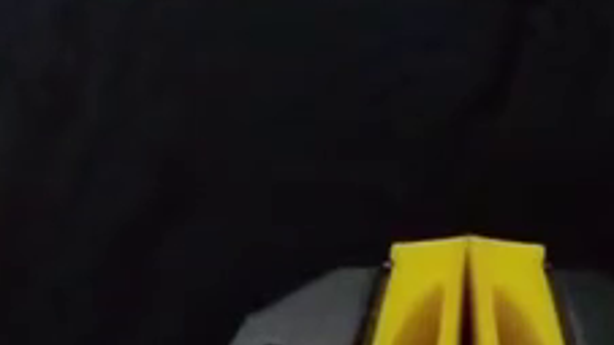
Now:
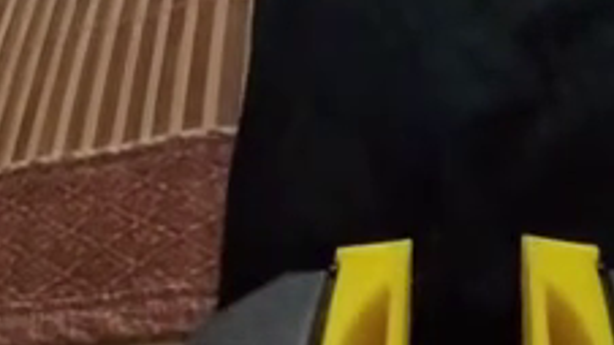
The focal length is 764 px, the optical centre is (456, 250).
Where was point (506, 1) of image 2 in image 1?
[80, 233]
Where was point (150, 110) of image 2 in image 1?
out of view
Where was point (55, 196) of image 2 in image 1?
out of view
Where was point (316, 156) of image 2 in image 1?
out of view
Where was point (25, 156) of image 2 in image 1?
out of view
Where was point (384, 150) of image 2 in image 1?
out of view
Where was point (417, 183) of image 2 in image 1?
out of view
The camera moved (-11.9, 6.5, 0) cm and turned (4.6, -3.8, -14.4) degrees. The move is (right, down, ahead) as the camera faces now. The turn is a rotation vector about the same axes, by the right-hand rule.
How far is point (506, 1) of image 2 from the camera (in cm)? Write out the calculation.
In image 1: (80, 233)
Lens distortion: too large to triangulate
Depth: about 23.8 cm
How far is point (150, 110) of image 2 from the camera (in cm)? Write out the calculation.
In image 1: out of view, so can't triangulate
Depth: about 24.5 cm
